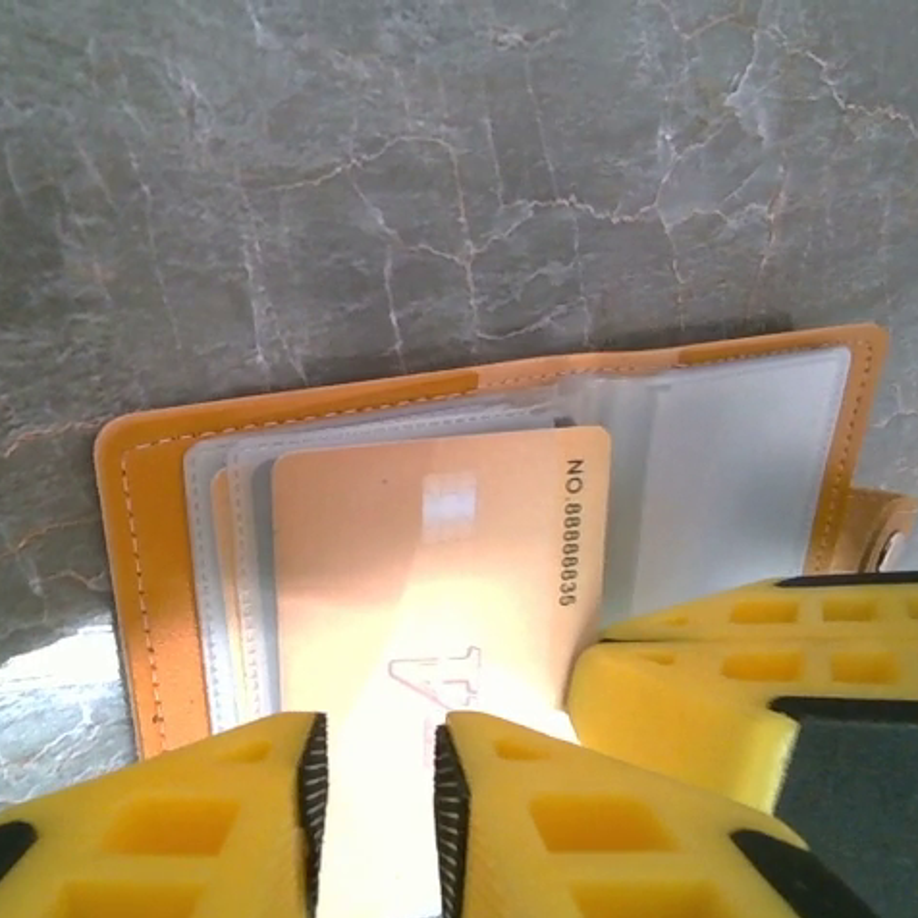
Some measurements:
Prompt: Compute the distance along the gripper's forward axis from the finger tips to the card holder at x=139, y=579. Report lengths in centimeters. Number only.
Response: 1.9

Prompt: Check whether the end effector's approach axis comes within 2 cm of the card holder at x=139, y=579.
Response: No.

